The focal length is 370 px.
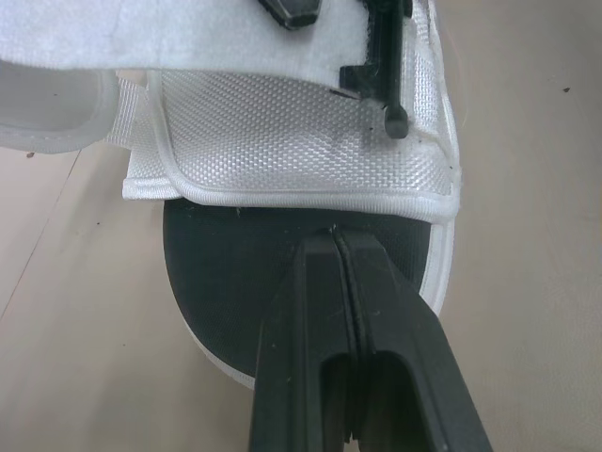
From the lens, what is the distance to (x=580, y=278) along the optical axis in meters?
0.12

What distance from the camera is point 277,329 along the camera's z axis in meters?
0.06

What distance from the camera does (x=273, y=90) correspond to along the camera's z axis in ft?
0.32

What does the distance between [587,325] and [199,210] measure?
122 millimetres

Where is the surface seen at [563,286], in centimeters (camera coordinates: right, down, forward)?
(8.4, 1.9, 11.7)

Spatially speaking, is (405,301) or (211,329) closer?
(405,301)

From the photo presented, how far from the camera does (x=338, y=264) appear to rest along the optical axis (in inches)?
2.73

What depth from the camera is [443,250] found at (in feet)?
0.32

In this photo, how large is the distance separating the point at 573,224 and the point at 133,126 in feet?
0.53

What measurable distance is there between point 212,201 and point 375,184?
0.05m

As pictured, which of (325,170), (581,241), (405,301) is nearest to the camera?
(405,301)

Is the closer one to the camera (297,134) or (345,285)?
(345,285)

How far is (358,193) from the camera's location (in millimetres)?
85

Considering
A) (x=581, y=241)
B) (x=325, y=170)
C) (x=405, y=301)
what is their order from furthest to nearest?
(x=581, y=241), (x=325, y=170), (x=405, y=301)

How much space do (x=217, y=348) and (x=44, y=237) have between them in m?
0.21

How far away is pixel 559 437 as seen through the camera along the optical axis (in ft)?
0.33

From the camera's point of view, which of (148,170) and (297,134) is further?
(148,170)

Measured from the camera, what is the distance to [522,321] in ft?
0.38

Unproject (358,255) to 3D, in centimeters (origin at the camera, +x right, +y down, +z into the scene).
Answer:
(1.1, 0.6, 7.2)

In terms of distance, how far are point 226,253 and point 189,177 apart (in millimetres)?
26

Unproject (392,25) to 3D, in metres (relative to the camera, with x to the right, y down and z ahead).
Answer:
(0.018, -0.040, 0.073)

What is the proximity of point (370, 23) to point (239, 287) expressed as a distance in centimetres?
7.1

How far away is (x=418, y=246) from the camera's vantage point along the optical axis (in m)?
0.09
